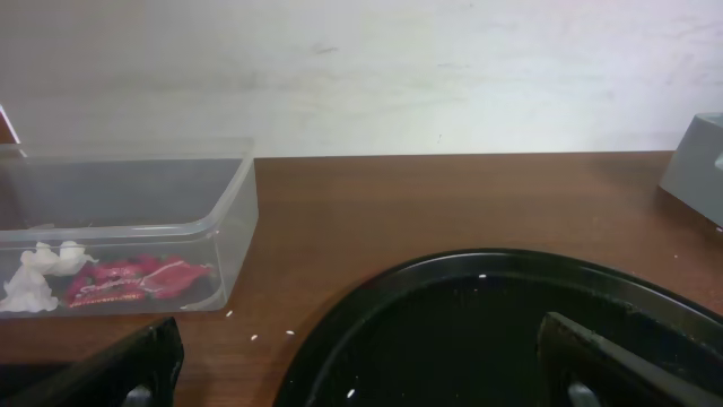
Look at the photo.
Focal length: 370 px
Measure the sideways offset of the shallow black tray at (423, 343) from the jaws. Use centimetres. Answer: Right 4.8 centimetres
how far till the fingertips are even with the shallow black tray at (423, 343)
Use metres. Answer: Approximately 0.142 metres
